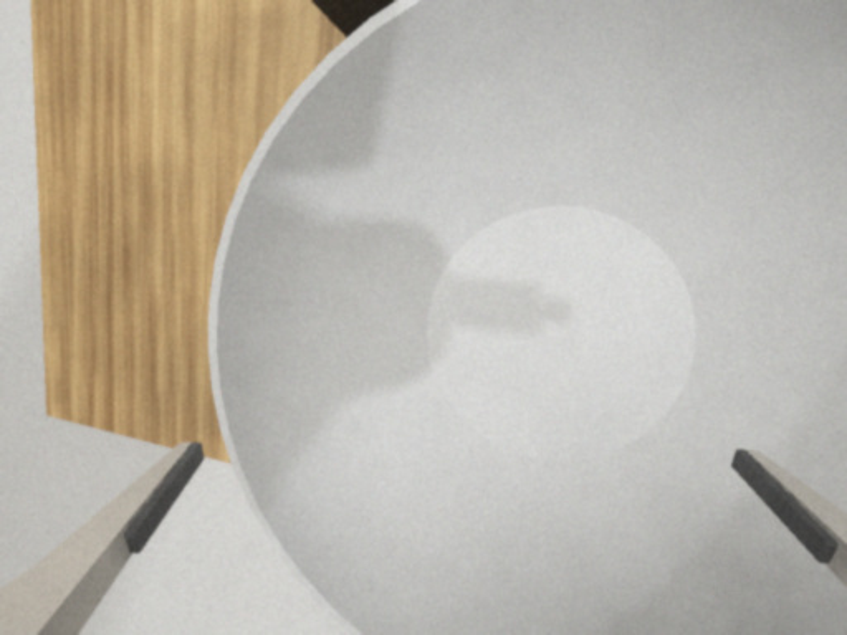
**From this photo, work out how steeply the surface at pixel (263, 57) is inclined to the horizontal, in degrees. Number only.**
0

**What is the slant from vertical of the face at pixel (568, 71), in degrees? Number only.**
39

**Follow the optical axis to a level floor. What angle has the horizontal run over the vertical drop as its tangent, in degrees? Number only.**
17

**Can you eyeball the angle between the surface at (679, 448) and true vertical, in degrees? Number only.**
54

